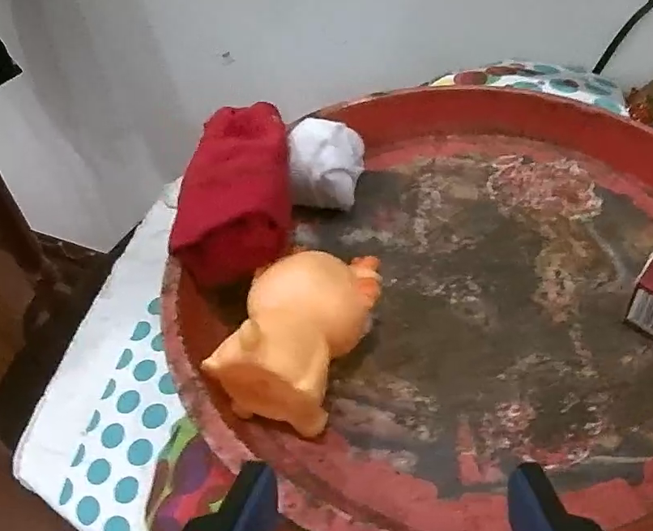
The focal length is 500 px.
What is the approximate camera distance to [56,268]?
0.965 m

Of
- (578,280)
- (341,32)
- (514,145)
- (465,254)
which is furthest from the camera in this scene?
(341,32)

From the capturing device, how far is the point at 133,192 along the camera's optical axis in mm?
948

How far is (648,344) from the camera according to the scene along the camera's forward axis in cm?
20.0

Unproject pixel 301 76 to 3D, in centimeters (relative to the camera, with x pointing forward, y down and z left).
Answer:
(58.6, -23.4, 3.5)

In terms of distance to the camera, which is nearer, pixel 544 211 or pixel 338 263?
pixel 338 263

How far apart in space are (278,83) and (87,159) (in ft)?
1.842

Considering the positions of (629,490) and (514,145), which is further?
(514,145)

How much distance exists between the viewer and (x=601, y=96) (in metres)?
0.354

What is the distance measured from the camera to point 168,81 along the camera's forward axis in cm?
70.1

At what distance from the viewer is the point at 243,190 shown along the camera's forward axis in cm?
20.8

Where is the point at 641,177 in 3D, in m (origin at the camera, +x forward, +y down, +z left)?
(0.295, -0.069, -0.216)

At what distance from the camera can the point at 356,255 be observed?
0.894ft

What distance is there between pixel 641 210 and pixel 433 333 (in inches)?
6.88

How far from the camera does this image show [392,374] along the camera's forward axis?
21.1 cm

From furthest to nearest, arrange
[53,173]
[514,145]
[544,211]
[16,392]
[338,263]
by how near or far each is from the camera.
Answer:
[53,173] → [16,392] → [514,145] → [544,211] → [338,263]

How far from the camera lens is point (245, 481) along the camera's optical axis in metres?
0.101

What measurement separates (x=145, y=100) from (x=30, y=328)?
57.5 centimetres

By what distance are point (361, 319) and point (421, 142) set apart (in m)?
0.197

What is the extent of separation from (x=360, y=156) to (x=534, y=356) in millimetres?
163

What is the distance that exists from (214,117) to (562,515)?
22.5 centimetres

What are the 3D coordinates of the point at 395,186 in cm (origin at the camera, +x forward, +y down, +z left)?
(31.7, -5.2, -4.4)

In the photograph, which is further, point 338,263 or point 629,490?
point 338,263
